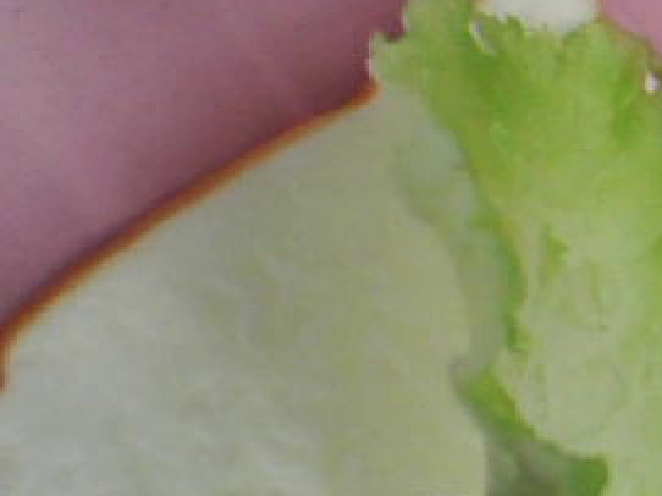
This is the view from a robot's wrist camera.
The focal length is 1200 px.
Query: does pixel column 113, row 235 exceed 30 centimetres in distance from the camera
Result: nope
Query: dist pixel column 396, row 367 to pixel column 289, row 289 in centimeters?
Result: 1.7
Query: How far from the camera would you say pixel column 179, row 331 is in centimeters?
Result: 15.9
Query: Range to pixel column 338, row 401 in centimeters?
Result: 15.9
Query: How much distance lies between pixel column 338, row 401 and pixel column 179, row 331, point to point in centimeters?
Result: 2.2
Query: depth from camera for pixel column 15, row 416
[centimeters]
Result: 15.7
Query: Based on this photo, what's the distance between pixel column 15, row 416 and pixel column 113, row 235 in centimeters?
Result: 3.3
